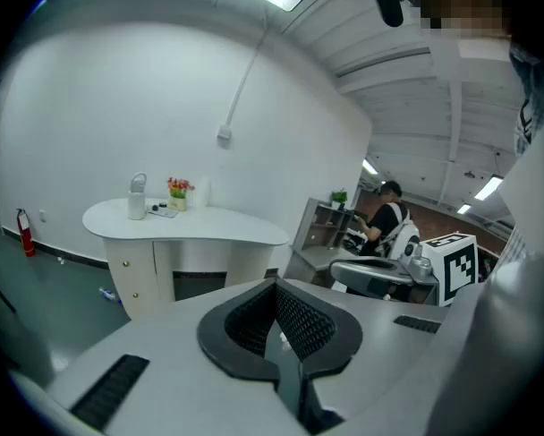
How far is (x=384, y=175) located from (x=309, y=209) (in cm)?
406.0

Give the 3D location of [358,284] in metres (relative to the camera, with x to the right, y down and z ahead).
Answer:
(0.110, 0.086, 0.147)

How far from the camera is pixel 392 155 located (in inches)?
81.36

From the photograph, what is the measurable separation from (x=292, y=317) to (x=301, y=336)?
0.01m

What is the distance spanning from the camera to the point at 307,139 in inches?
47.36

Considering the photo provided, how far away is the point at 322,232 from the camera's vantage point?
163.4cm

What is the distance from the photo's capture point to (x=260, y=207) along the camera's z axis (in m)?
1.23

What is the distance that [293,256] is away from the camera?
63.82 inches

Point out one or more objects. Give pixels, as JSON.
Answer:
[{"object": "drawer", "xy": [131, 264]}, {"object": "white jug", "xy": [138, 203]}]

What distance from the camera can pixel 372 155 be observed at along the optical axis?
8.742 ft

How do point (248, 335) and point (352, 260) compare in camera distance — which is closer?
point (248, 335)

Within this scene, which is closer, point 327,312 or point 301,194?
point 327,312

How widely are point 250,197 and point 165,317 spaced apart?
113.7 cm

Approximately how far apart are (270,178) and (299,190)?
13.91 inches

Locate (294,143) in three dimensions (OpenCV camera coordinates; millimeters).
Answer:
(214, -700, 1165)

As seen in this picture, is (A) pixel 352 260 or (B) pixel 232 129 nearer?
(A) pixel 352 260

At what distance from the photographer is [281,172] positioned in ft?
3.96

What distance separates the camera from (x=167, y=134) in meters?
0.71
